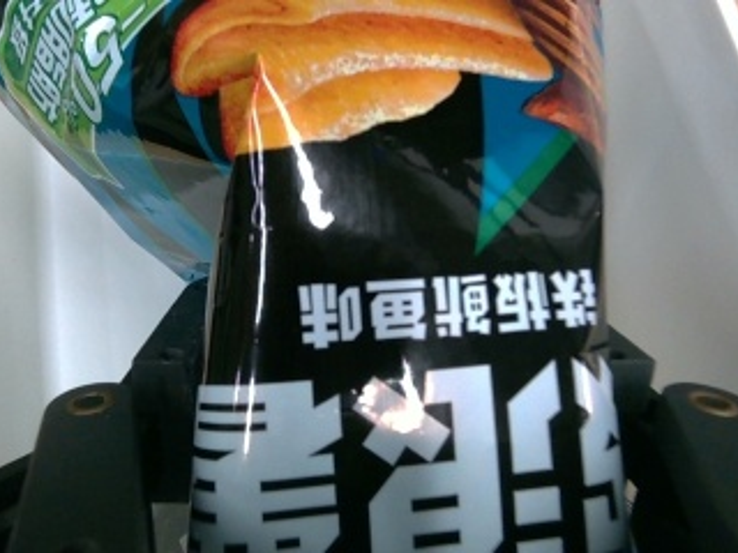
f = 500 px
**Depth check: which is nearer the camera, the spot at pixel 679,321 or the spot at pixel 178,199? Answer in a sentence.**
Of the spot at pixel 178,199 and the spot at pixel 679,321, the one nearer the lens is the spot at pixel 178,199.

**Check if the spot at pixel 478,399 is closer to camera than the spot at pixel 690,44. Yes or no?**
yes

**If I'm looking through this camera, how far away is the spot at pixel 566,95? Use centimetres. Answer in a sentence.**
Along the camera's viewing axis, the spot at pixel 566,95 is 6.4 centimetres out.

